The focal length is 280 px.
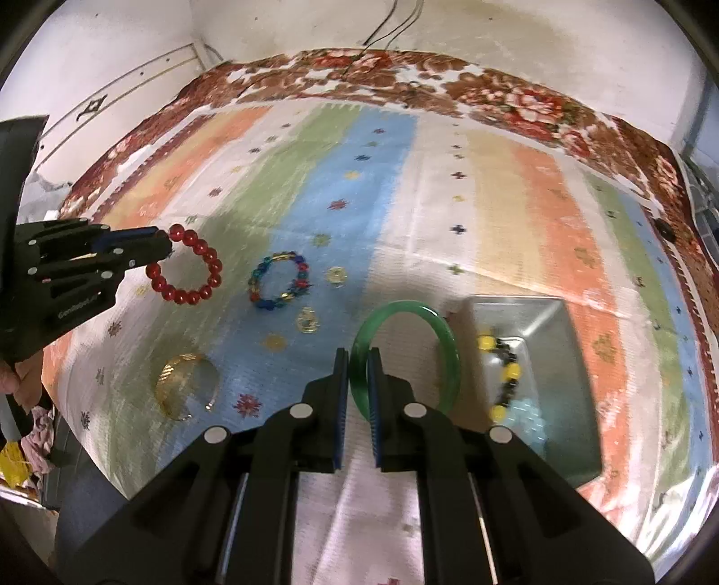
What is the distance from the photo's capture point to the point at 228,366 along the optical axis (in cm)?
20.9

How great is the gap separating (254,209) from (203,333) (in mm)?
169

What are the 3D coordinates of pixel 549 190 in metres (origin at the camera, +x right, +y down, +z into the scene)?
(0.319, -0.169, 0.358)

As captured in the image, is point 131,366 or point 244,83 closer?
point 131,366

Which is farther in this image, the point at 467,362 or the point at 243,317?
the point at 243,317

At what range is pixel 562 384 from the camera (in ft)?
0.53

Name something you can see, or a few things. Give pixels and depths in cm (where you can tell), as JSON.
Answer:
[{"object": "multicolour bead bracelet", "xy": [279, 288]}, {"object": "bed", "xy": [449, 189], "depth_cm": 33.5}, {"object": "gold cuff", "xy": [184, 383], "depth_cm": 19.7}, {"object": "metal tin", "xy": [557, 355], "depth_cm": 17.2}, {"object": "red bead bracelet", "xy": [193, 266]}, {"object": "yellow-and-black bead bracelet", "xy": [513, 371]}]

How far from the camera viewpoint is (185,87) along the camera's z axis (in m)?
0.73

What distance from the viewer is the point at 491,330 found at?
0.701 ft

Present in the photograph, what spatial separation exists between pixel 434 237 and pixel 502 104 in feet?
1.98

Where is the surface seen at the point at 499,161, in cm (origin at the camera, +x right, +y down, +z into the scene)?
(24.3, -22.4, 39.4)

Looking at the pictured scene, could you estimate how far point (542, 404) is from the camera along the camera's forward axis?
183mm

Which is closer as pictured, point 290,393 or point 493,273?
point 290,393

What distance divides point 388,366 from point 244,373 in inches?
4.60

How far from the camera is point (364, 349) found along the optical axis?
0.407 feet

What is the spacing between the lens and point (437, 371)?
20.9 cm

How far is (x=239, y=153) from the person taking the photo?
408 millimetres

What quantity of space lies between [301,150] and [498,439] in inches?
17.76
